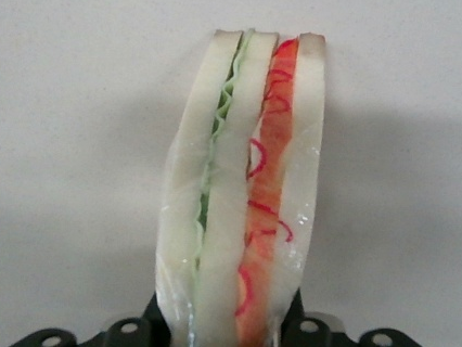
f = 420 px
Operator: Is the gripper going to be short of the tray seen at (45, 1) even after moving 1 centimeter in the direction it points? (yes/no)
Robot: Yes.
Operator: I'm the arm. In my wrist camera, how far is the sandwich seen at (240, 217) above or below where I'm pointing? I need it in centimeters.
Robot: Offset is 4.0 centimeters up.
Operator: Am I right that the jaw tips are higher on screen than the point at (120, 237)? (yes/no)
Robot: No.
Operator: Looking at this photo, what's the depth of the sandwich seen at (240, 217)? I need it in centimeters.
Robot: Estimated at 12.7 centimeters.
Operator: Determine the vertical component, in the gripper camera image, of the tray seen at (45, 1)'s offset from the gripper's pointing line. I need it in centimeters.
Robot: Move 11.3 centimeters up.
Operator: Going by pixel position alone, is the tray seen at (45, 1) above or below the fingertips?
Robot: In the 2D image, the tray seen at (45, 1) is above the fingertips.
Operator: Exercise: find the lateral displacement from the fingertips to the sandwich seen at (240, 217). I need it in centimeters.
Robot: Maybe 0.5 centimeters to the right.
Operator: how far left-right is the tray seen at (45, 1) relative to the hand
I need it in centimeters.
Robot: Roughly 7.7 centimeters to the left for the tray seen at (45, 1).
